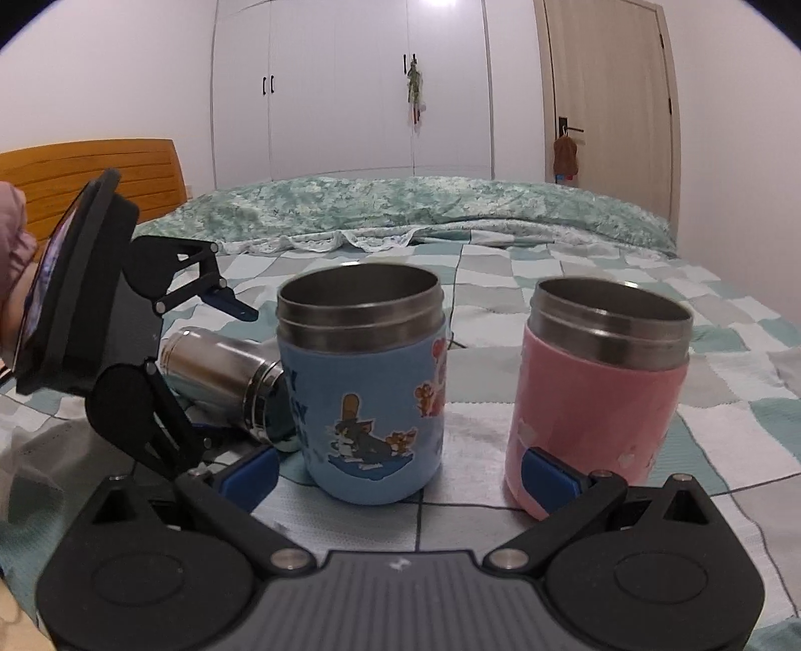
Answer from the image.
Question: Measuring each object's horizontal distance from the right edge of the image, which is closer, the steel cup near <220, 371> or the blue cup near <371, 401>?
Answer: the blue cup

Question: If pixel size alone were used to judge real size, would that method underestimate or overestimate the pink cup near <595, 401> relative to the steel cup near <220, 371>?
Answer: overestimate

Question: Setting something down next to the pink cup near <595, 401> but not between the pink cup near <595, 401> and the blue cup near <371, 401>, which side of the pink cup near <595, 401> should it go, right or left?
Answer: right

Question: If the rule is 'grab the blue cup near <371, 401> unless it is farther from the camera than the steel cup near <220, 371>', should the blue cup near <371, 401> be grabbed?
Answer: yes

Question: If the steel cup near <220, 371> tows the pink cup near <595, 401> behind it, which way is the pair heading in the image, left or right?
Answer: left

